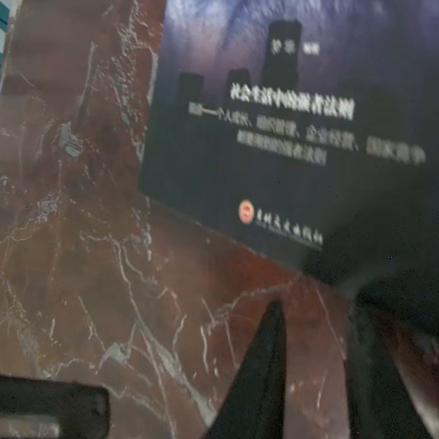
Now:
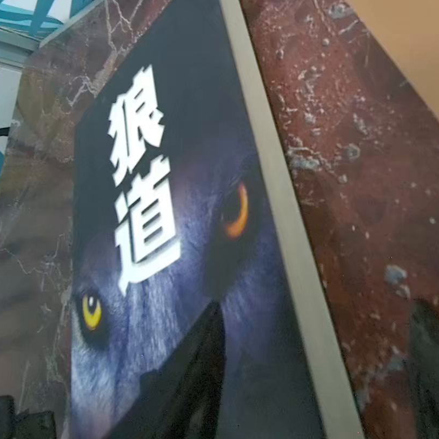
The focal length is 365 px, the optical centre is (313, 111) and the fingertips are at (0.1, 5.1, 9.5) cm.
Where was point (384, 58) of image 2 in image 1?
out of view
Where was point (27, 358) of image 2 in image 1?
[92, 42]
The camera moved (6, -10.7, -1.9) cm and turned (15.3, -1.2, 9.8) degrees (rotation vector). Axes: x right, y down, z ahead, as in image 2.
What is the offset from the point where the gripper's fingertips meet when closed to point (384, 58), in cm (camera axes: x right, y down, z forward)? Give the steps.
Same point in image 1: out of view, so can't triangulate
Depth by eye ≈ 12.1 cm
Right of the camera ≈ 2.3 cm
Down from the camera ≈ -1.6 cm
From the fingertips = (right, down, depth) - fingertips = (2.3, -1.6, 12.1) - (0.1, 5.1, 9.5) = (2.2, -6.7, 2.6) cm
Between the fingers? no
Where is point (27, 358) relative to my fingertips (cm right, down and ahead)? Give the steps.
Same point in image 1: (92, 42)
Lens distortion: small, but non-square pixels can throw off triangulation
Depth by eye ≈ 23.4 cm
Right of the camera ≈ -18.4 cm
Down from the camera ≈ 14.9 cm
From the fingertips = (right, down, depth) - fingertips = (-18.4, 14.9, 23.4) - (0.1, 5.1, 9.5) = (-18.5, 9.8, 13.9) cm
Between the fingers? no
